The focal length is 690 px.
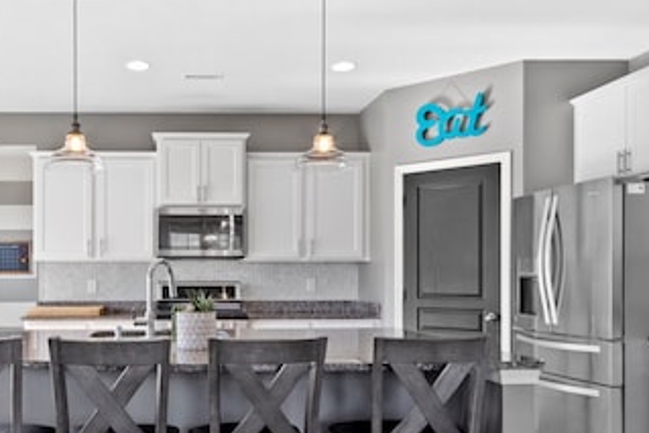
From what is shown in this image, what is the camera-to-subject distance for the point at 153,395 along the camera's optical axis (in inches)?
120

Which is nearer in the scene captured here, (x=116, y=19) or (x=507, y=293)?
(x=116, y=19)

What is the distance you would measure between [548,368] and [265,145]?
302cm

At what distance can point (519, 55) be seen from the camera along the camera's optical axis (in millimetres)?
4917

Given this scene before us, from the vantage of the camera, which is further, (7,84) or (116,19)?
(7,84)

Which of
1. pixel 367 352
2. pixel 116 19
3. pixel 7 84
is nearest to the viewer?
pixel 367 352

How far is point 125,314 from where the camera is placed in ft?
18.8

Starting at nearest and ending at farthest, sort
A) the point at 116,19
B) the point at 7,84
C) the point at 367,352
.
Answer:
the point at 367,352 → the point at 116,19 → the point at 7,84

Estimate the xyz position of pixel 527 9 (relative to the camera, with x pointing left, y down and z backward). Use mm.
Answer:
(-1055, -1100, -4104)

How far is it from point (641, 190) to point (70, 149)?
9.61 feet

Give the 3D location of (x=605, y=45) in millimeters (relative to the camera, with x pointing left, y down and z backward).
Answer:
(-1691, -1039, -4803)

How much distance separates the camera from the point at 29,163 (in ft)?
24.8

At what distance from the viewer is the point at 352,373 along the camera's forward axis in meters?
2.91

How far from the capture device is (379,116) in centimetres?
592

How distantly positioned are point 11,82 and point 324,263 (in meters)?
3.02

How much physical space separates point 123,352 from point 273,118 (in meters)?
4.22

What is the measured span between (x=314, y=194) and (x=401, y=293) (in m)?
1.15

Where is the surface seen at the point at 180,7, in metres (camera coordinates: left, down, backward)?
(0.78, -1.11, -3.71)

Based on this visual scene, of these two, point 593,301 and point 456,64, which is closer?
point 593,301

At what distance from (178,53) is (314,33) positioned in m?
0.89

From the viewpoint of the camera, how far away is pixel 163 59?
4.57 meters

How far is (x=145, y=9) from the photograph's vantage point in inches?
146

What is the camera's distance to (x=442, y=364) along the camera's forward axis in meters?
2.64
